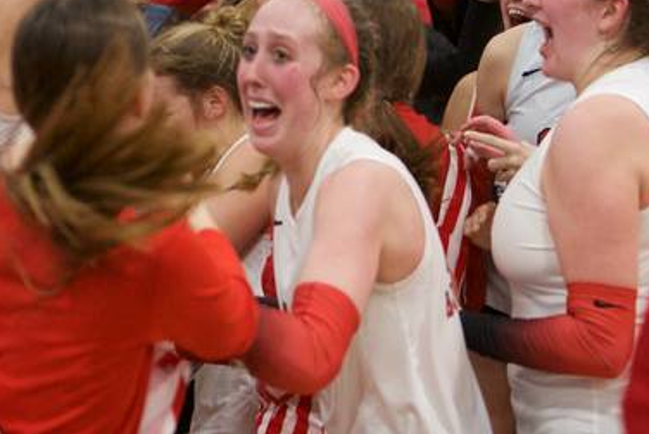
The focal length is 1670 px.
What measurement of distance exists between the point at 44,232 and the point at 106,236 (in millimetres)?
111

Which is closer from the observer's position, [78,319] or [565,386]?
[78,319]

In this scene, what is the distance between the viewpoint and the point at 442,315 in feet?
9.93

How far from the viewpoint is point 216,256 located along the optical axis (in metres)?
2.49

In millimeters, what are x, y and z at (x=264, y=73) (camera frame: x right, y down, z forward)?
(-107, -258, 3008)

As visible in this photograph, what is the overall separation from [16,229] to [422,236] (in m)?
0.81

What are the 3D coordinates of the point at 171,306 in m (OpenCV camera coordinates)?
(-0.22, 0.13, 2.46)

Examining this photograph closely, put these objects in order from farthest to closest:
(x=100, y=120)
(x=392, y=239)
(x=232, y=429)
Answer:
(x=232, y=429) > (x=392, y=239) > (x=100, y=120)

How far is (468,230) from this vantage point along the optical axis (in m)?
3.63

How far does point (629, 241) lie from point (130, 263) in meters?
0.99

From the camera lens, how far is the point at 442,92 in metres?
4.69

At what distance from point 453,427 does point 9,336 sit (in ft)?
3.01

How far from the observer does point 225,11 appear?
402 cm

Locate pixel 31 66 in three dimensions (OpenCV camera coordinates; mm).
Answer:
(-432, -221, 2453)

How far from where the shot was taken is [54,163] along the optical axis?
7.91 feet

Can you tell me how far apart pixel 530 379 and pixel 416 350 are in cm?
33

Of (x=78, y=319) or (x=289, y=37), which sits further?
(x=289, y=37)

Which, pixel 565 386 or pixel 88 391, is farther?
pixel 565 386

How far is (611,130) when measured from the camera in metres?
3.04

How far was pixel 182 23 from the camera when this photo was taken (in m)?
4.08

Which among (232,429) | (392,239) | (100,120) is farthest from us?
(232,429)

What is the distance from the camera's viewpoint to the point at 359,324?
9.39ft

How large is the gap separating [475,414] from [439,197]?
2.59ft
